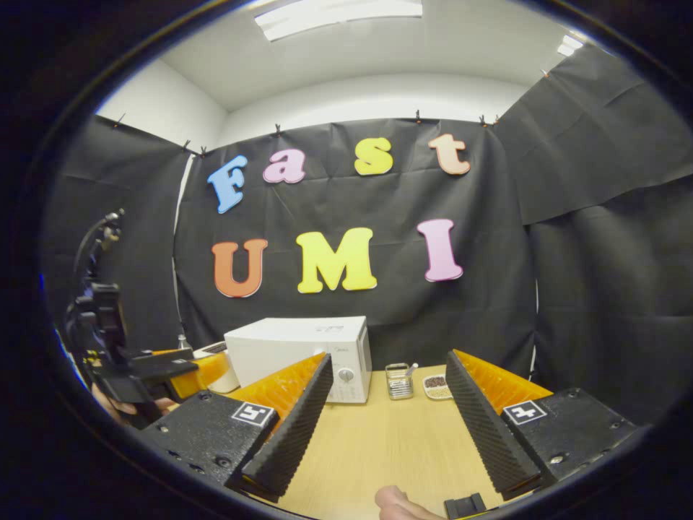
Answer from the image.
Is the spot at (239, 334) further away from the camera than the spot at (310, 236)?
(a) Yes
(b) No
(b) No
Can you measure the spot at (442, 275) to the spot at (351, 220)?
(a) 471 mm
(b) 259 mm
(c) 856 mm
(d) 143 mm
(a) 471 mm
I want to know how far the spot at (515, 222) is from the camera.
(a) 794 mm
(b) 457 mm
(a) 794 mm
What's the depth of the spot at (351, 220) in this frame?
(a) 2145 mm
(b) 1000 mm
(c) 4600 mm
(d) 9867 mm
(b) 1000 mm
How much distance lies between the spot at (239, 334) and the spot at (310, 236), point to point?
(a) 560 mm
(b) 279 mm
(a) 560 mm
